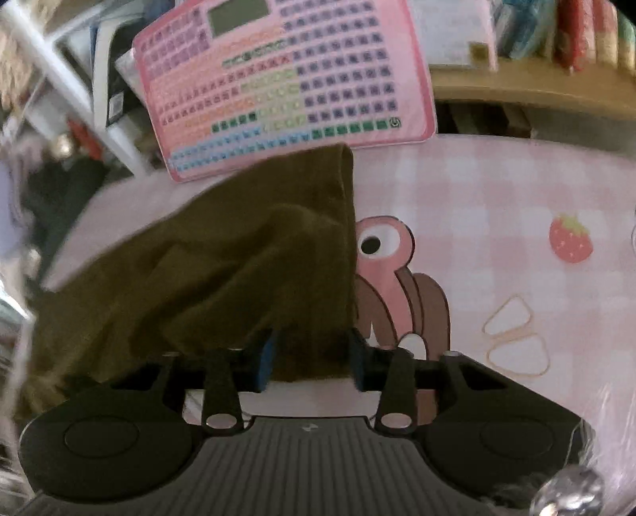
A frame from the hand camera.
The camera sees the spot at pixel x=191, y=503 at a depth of 3.3 cm.
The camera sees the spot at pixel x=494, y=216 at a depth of 17.1 cm.
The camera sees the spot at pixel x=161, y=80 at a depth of 26.6 cm.
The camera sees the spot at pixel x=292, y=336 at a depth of 14.4 cm.
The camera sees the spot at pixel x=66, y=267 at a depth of 39.4 cm.
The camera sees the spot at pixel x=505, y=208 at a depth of 17.1 cm.
